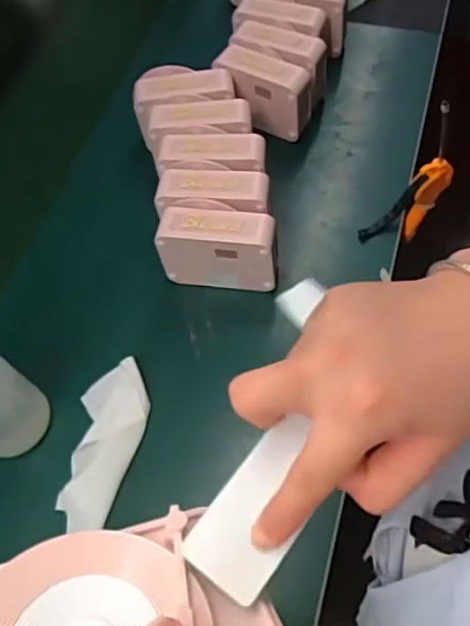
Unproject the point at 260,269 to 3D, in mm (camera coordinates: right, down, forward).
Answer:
(29, -49, 670)

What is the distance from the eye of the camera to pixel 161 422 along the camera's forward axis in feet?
2.15

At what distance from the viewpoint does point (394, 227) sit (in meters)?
0.73

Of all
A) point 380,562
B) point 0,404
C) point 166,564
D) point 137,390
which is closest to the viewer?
point 166,564

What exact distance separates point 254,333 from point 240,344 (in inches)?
0.74

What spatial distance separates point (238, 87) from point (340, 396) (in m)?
0.59

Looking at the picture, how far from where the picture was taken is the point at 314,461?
0.880ft

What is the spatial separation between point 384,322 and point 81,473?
0.44 metres

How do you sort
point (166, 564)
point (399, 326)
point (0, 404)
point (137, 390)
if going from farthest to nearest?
point (137, 390) > point (0, 404) > point (166, 564) > point (399, 326)

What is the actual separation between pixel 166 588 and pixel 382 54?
79.3 cm

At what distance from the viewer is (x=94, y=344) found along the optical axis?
2.278 feet

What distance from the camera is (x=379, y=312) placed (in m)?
0.28

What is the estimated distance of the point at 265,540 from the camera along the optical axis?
288 mm

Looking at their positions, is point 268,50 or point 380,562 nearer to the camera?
point 380,562

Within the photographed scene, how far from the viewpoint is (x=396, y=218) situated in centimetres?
72.0

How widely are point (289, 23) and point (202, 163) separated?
253mm

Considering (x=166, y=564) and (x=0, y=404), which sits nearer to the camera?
(x=166, y=564)

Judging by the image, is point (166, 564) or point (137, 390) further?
point (137, 390)

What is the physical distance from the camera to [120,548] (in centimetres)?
30.5

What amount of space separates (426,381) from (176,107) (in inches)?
22.12

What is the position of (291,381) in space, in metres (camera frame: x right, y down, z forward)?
(0.025, 0.029, 0.267)

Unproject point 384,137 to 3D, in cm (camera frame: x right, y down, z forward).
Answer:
(19.8, -23.3, 78.0)

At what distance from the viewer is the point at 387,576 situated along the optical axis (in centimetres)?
36.9
